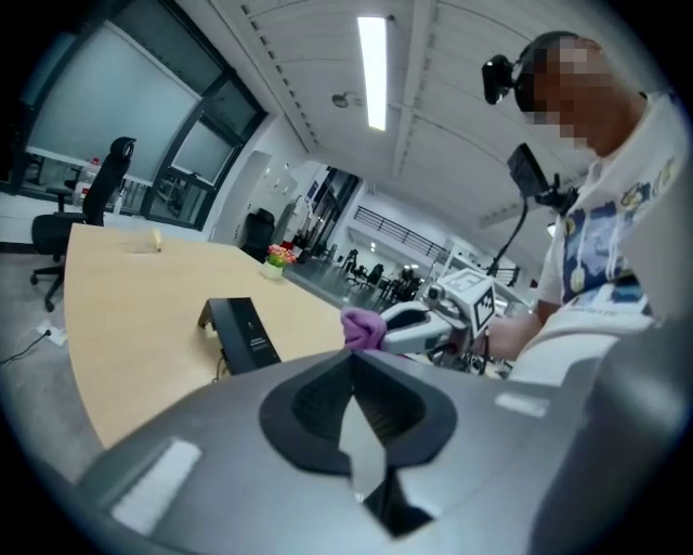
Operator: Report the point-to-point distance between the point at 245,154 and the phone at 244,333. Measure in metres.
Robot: 2.74 meters
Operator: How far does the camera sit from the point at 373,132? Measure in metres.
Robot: 1.98 meters
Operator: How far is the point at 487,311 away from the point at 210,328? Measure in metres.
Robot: 0.57 meters
